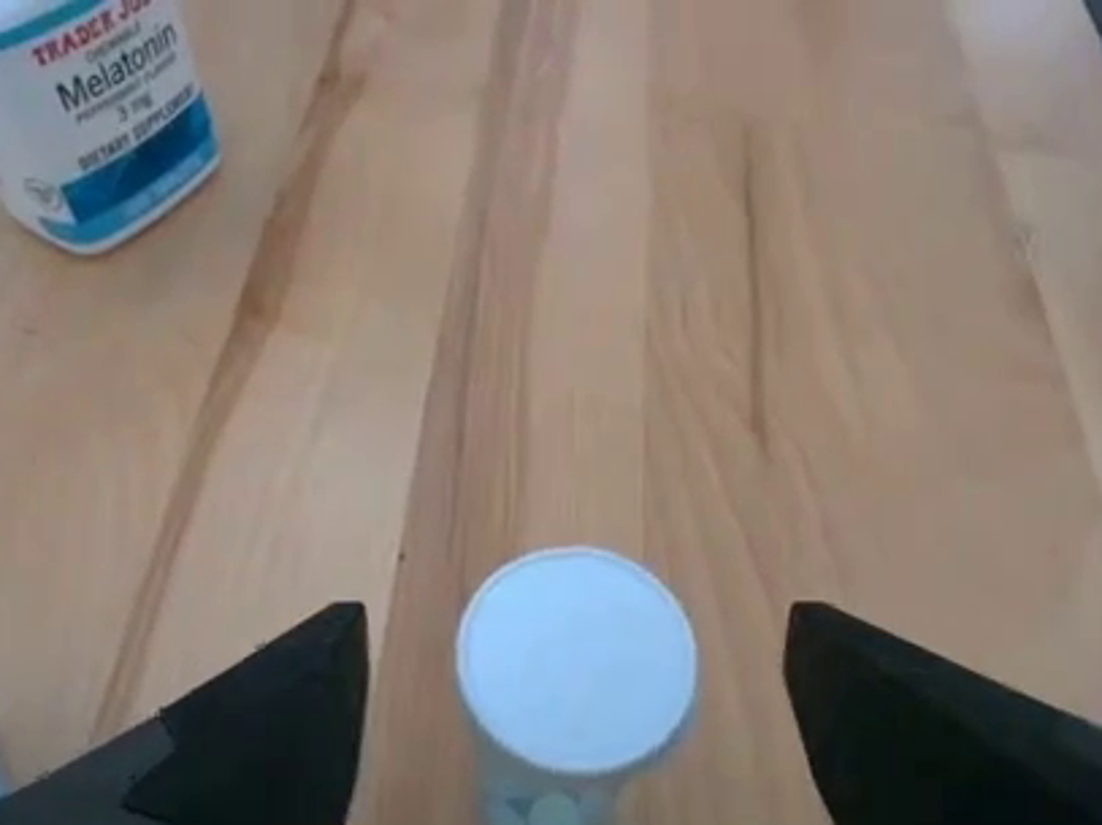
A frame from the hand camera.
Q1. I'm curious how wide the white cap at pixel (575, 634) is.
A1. 2.5 centimetres

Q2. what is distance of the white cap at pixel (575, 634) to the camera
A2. 9.4 centimetres

